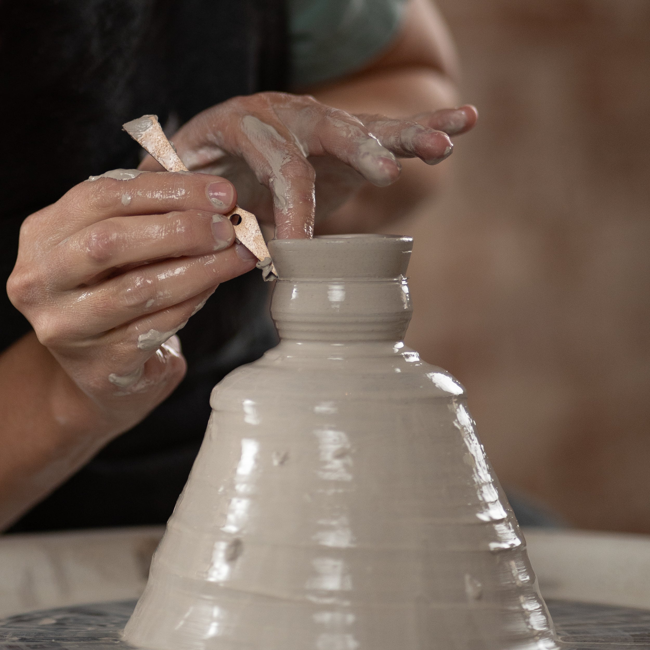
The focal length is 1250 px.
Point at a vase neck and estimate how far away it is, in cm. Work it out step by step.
Pixel: (342, 288)
Opposite edges: (274, 290), (407, 286)
Apparent size = sqrt((407 - 274)^2 + (290 - 286)^2) = 133 px
True size ≈ 5.5 cm
Depth = focal length * true size / apparent size = 1250 * 5.5 / 133 = 51.7 cm
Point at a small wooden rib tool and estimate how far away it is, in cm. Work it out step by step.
Pixel: (174, 163)
Opposite edges: (134, 120), (277, 276)
Apparent size = sqrt((277 - 134)^2 + (276 - 120)^2) = 212 px
True size ≈ 9.5 cm
Depth = focal length * true size / apparent size = 1250 * 9.5 / 212 = 56.0 cm
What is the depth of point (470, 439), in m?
0.520
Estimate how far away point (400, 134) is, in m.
0.545
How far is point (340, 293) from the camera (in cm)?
51.6
